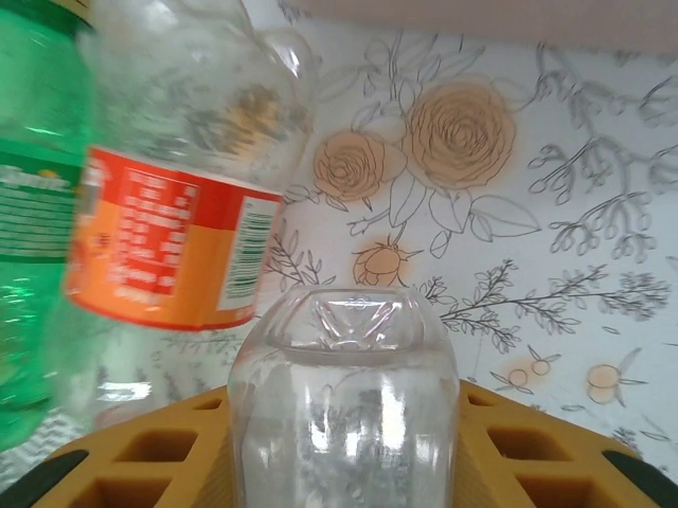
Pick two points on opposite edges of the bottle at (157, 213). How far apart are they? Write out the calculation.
Actual size ≈ 5.0 cm
Opposite edges: (80, 205), (270, 227)
Size in the image = √((270 - 80)² + (227 - 205)²) = 191 px
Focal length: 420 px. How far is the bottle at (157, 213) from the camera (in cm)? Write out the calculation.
Distance from the camera = focal length · actual size / size in the image = 420 · 5.0 / 191 = 11.0 cm
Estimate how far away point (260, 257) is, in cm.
12.4
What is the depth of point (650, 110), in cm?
14.3
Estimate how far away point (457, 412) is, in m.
0.07
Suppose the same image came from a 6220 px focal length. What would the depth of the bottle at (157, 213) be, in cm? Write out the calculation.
Distance from the camera = focal length · actual size / size in the image = 6220 · 5.0 / 191 = 162.8 cm
